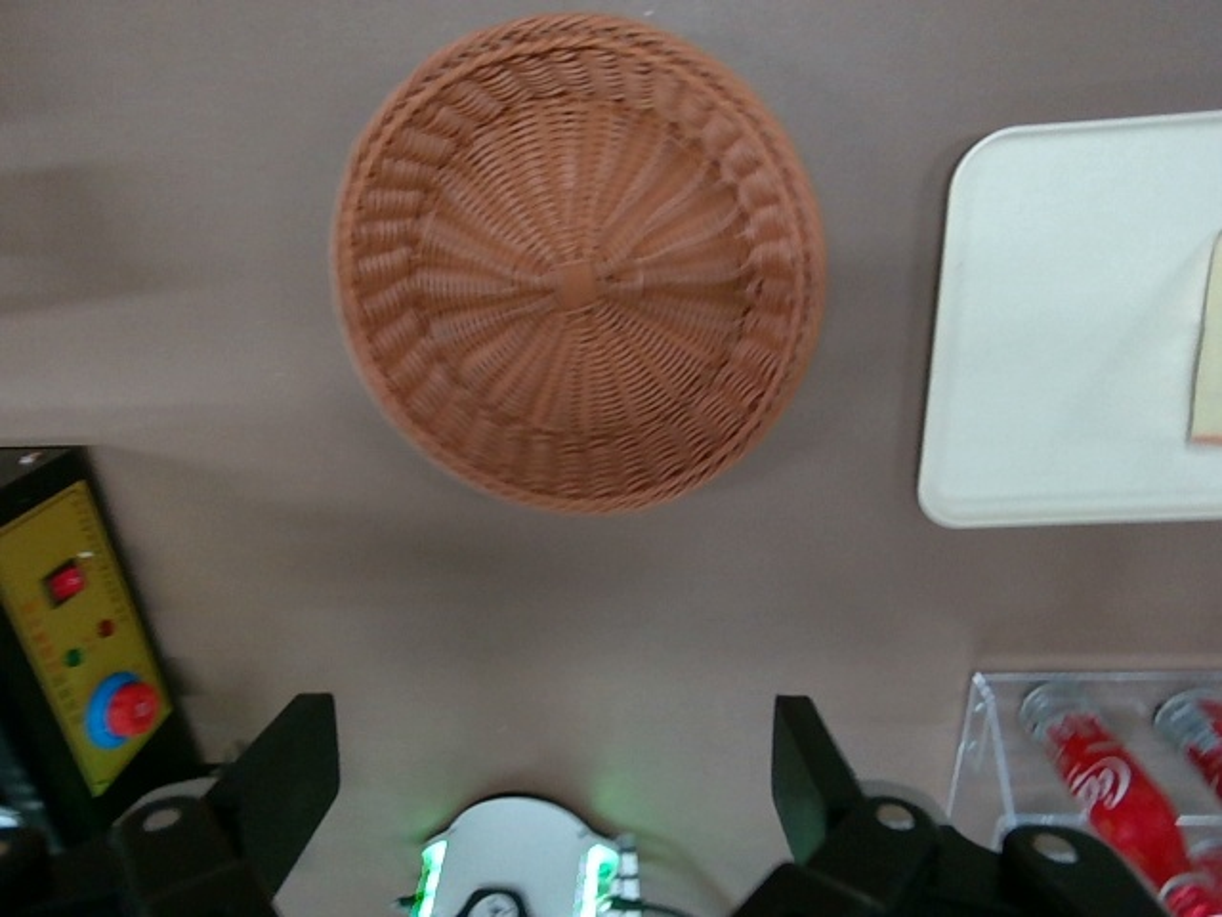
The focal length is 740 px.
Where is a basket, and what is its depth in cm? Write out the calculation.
Pixel: (577, 258)
Edge pixels: (333, 262), (825, 262)
Size in pixels = 825 - 333 = 492 px
Actual size ~ 28.9 cm
Depth = focal length * actual size / size in pixels = 740 * 28.9 / 492 = 43.5 cm
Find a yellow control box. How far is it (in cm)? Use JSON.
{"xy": [86, 652], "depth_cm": 56.5}
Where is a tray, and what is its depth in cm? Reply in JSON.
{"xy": [1070, 308], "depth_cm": 47.8}
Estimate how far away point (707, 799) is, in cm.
68.5
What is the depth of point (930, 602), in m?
0.579
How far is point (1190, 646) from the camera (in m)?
0.582
